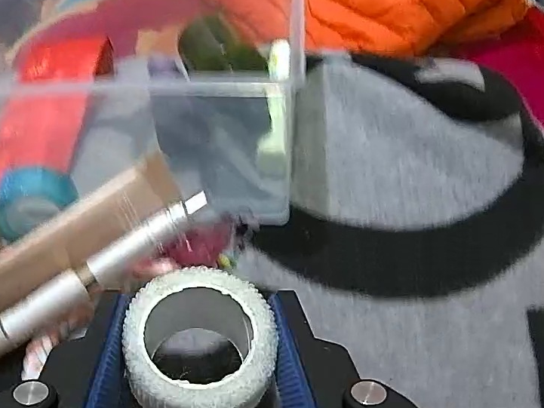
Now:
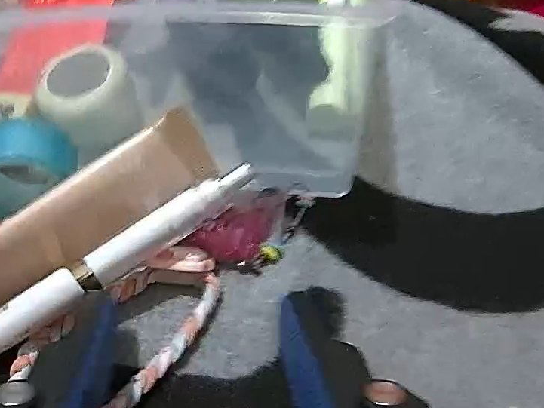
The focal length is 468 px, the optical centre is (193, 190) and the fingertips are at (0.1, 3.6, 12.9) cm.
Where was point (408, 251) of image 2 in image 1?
[336, 258]
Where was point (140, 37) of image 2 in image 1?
[117, 105]
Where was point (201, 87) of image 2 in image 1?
[172, 139]
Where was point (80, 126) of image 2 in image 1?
[77, 170]
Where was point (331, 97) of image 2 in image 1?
[273, 145]
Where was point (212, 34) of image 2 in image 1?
[176, 102]
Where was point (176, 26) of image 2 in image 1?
[148, 95]
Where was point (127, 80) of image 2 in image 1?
[111, 136]
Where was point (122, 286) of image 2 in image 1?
[115, 286]
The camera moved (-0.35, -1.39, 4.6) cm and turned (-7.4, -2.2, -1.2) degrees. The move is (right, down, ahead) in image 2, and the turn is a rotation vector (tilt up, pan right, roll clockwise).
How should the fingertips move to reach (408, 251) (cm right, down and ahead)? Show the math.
In image 1: (336, 258)
Lens distortion: too large to triangulate
Depth ≈ 13.6 cm
Right of the camera ≈ 6.8 cm
Down from the camera ≈ 1.9 cm
Offset = (right, down, depth) − fingertips = (6.8, 1.9, 13.6) − (0.1, 3.6, 12.9) = (6.7, -1.7, 0.7) cm
Would closing now pinch that exact spot? no
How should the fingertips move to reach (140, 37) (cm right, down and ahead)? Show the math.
In image 1: (117, 105)
Lens distortion: small
Without the rotation = (117, 105) rotated by (7.4, 2.2, 1.2) degrees = (136, 40)
Parallax in x = 136 − 140 = -4 px, too small to triangulate
Depth ≈ 11.5 cm
Right of the camera = (x − centre x) × depth / focal length = (140 − 193) × 11.5 / 468 = -1.3 cm
Down from the camera = (y − centre y) × depth / focal length = (37 − 190) × 11.5 / 468 = -3.8 cm
Offset = (right, down, depth) − fingertips = (-1.3, -3.8, 11.5) − (0.1, 3.6, 12.9) = (-1.4, -7.4, -1.4) cm
Would closing now pinch that exact spot? no
